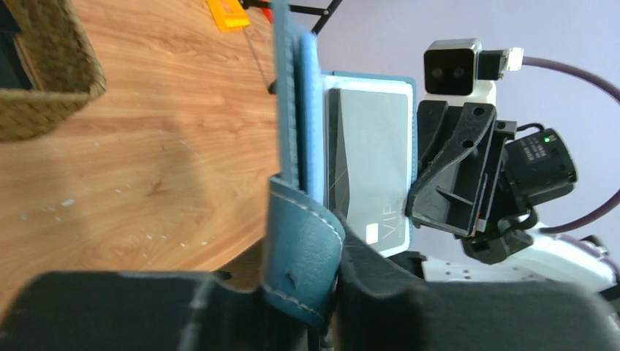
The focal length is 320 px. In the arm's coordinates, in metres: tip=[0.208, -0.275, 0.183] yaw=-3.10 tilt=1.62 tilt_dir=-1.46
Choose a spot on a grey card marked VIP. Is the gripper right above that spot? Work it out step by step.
Grey card marked VIP: pixel (370, 165)
Where the gripper would land: (96, 294)
Error right in the picture ≈ 0.010 m
Error up in the picture ≈ 0.027 m
Picture right, in the arm's axes = (cos(yaw), sin(yaw)) = (cos(-3.10), sin(-3.10)) = (-0.999, -0.042)
Picture up, in the arm's axes = (-sin(yaw), cos(yaw)) = (0.042, -0.999)
Move = error right × picture right + error up × picture up = 0.010 × (-0.999, -0.042) + 0.027 × (0.042, -0.999) = (-0.009, -0.027) m
New position = tip + move = (0.208, -0.275) + (-0.009, -0.027) = (0.199, -0.302) m
Distance to move = √((-0.009)² + (-0.027)²) = 0.028 m
Lined up (within 0.02 m)? 0.028 ≥ 0.02, so no
